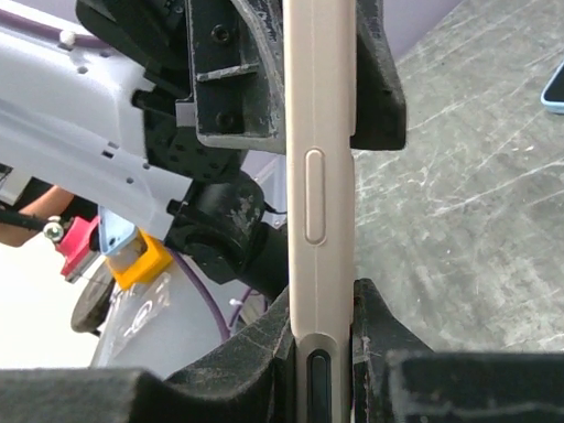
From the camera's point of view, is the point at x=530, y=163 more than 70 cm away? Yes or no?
no
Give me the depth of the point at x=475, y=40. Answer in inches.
Roughly 19.7 in from the viewpoint.
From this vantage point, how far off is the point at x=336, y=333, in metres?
I'd estimate 0.095 m.
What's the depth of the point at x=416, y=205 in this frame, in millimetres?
It's roughly 420 mm from the lens.
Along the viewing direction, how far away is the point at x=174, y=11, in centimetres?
It's 25.4 cm away.
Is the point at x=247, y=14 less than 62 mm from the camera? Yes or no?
no
